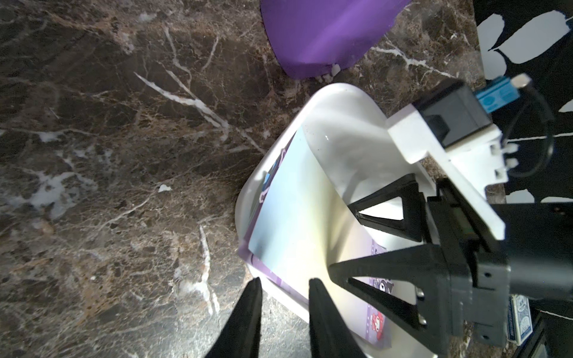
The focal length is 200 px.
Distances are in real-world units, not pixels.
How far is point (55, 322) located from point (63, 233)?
0.174 ft

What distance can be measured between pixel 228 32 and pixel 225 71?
3.8 cm

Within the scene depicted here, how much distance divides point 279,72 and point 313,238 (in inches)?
6.35

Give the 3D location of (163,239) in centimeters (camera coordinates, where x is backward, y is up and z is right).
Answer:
(-15.8, -4.8, -9.3)

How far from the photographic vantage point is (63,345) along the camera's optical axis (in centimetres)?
12.9

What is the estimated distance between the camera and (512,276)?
0.360ft

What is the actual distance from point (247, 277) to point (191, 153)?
11.6 cm

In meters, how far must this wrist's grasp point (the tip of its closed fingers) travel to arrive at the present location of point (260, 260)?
0.03

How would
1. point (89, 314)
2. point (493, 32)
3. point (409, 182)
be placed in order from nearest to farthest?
point (89, 314) < point (409, 182) < point (493, 32)

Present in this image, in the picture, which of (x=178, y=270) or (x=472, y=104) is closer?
(x=472, y=104)

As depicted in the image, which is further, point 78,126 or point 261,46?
point 261,46

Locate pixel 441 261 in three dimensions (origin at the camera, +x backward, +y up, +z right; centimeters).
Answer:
(-10.8, -4.4, 8.7)

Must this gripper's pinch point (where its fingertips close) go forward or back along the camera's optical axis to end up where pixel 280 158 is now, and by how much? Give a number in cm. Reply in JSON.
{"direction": "forward", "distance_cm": 4.4}

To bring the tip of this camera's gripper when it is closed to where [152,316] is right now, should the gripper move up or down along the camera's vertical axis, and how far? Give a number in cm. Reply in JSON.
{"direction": "down", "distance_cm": 5.1}

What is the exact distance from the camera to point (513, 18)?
0.44m

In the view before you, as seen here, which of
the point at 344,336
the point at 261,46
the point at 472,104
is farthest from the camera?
the point at 261,46

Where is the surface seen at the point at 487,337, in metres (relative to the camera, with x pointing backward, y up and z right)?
(-0.116, -0.089, 0.119)

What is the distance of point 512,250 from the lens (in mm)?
109

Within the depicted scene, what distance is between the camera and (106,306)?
0.14m

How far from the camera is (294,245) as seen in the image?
0.14 metres

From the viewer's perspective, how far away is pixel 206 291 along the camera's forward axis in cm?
16.9

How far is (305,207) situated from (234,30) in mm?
172

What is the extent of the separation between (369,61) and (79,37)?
0.997 ft

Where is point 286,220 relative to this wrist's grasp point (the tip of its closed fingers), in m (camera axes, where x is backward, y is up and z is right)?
(-0.043, 0.020, 0.003)

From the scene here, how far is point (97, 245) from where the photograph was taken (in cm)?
14.0

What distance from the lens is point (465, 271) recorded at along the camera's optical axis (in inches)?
4.06

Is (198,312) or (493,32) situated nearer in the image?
(198,312)
